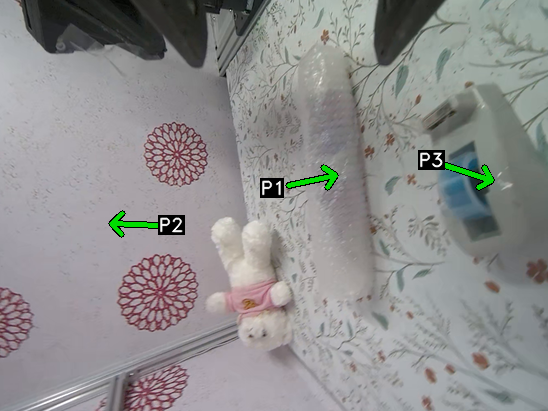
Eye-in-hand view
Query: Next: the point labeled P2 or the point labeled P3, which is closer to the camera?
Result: The point labeled P3
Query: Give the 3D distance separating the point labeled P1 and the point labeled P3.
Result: Roughly 16.2 centimetres
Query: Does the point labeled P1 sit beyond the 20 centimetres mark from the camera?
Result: Yes
